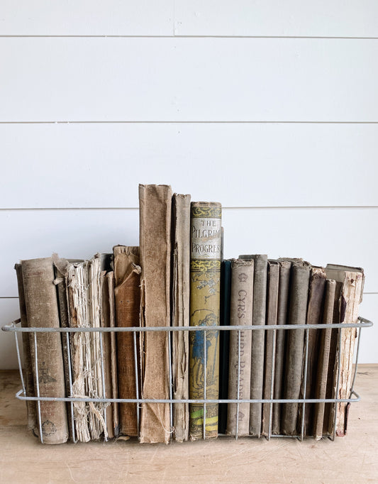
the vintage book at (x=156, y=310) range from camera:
37.2 centimeters
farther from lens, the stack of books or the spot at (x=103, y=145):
the spot at (x=103, y=145)
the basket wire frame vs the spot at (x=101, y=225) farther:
the spot at (x=101, y=225)
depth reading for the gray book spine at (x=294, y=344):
38.6 centimeters
